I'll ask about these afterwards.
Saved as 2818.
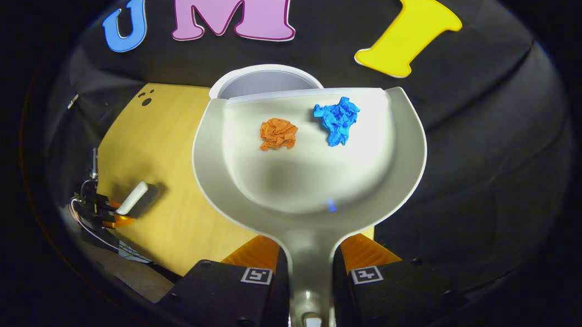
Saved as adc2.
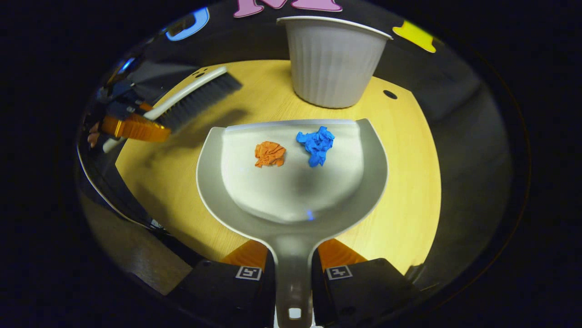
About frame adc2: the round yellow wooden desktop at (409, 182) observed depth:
0.18 m
